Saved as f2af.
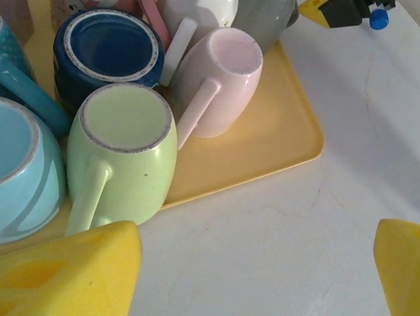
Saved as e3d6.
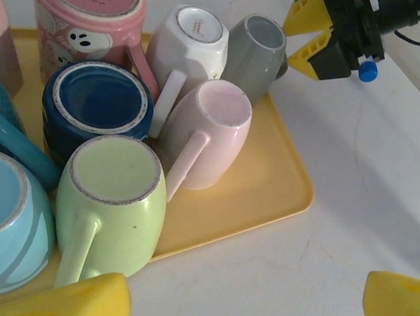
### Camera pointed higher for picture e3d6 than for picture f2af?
Yes.

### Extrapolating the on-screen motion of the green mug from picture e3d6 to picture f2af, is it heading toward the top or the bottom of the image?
The top.

